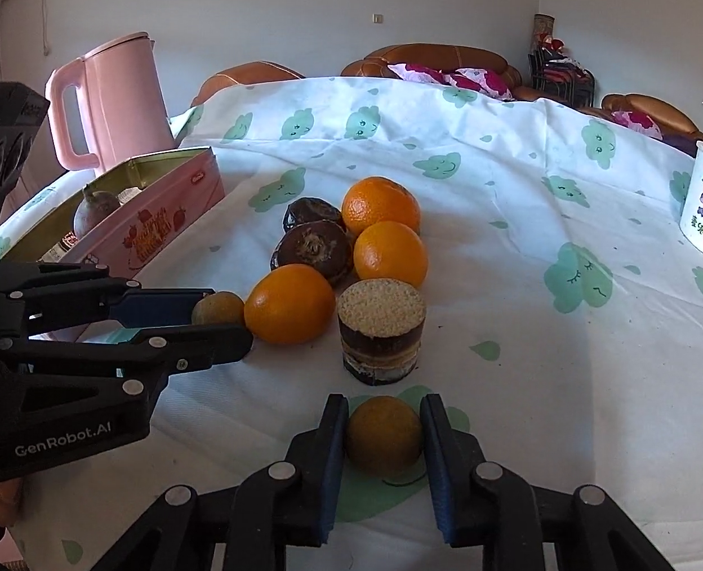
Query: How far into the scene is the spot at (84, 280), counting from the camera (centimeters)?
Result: 13.6 centimeters.
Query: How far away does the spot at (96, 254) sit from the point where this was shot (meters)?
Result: 0.182 meters.
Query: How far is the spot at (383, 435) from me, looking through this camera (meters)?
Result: 0.096 meters.
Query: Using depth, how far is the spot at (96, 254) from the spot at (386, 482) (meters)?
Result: 0.216 meters.
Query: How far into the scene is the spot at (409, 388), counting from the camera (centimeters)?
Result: 13.4 centimeters.
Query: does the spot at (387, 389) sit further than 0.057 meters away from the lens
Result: Yep.
